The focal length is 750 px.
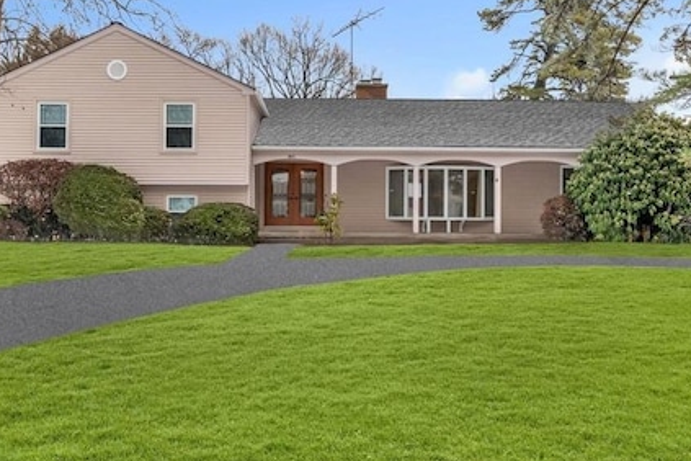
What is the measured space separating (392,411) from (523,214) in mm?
18804

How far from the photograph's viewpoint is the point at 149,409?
18.8 ft

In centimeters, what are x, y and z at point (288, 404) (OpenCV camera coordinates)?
(-45, 135, 585)

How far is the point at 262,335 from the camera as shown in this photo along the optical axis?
815 centimetres

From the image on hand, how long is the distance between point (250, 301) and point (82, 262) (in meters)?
5.38

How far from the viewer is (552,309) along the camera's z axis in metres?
9.62

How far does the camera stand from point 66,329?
8.57m

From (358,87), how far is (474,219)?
7.98 meters

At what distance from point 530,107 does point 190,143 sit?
11882 mm

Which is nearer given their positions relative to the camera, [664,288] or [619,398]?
[619,398]

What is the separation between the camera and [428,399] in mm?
6017

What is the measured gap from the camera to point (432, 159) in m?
22.1

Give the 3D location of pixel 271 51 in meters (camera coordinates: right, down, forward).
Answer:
(-4.19, -10.17, 42.77)

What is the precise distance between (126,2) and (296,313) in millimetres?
12160

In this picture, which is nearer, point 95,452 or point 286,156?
point 95,452

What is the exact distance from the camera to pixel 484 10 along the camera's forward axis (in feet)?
105

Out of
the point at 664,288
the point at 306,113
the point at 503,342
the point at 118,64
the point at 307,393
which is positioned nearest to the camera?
the point at 307,393

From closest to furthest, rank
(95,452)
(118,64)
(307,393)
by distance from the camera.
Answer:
(95,452)
(307,393)
(118,64)

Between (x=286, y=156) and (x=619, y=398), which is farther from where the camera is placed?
(x=286, y=156)

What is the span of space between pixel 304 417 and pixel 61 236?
16498 millimetres

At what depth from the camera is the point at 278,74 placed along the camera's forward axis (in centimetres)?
4284

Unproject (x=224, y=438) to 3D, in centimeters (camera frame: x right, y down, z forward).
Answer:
(-82, 141, 509)

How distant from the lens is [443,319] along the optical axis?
9.02 meters
